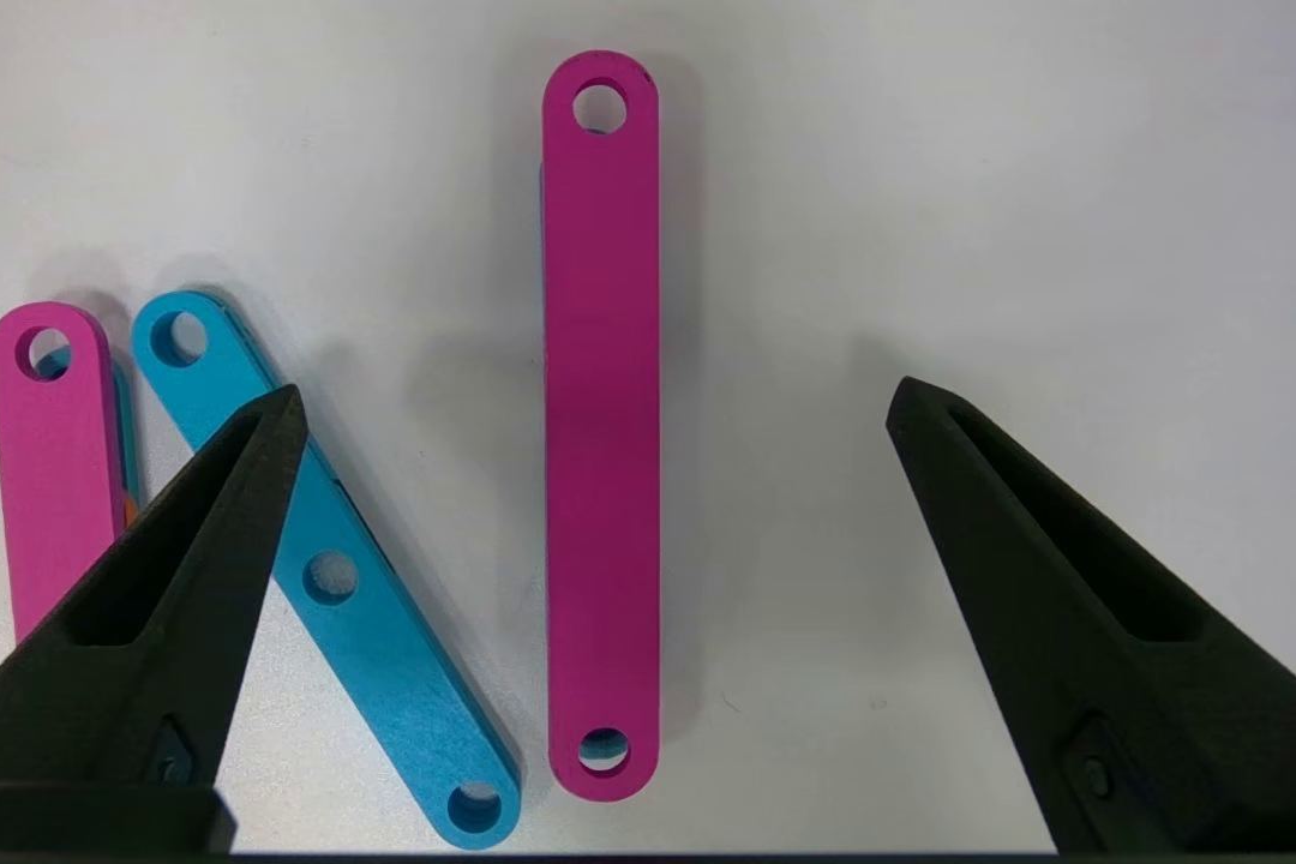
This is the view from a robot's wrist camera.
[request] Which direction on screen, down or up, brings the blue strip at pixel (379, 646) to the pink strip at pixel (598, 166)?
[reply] Up
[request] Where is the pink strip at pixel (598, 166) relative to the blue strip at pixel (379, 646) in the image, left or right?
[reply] Right
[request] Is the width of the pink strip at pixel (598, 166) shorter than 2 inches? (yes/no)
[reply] Yes
